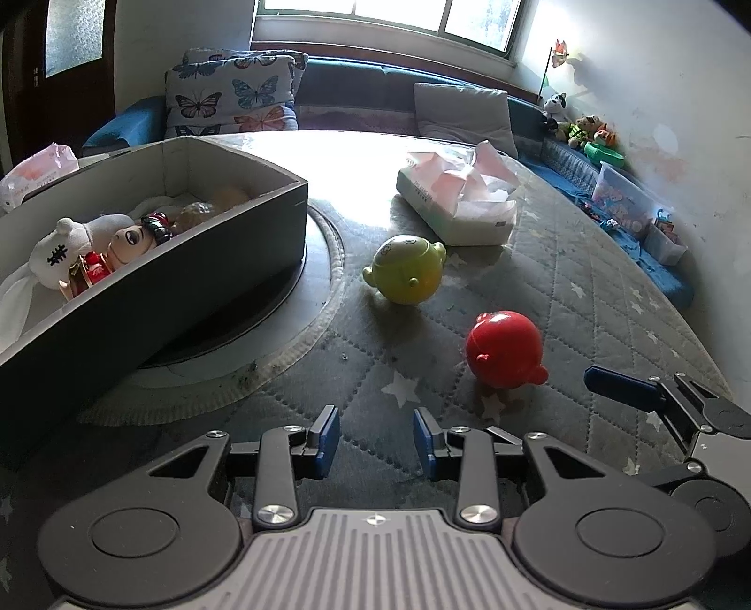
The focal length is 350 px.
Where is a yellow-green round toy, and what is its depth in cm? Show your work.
Pixel: (405, 270)
Opposite edges: (380, 246), (437, 288)
Span in pixels = sqrt((437 - 380)^2 + (288 - 246)^2) = 71 px
Actual span ≈ 4.8 cm
Distance = focal length * actual span / span in pixels = 350 * 4.8 / 71 = 23.7 cm
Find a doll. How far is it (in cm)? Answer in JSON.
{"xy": [97, 267], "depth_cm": 16.7}
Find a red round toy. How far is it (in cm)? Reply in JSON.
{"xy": [507, 350], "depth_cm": 19.0}
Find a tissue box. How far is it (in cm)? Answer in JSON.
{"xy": [457, 206], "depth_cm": 29.5}
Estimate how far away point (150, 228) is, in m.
0.189
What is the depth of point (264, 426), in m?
0.175
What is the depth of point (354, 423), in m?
0.188
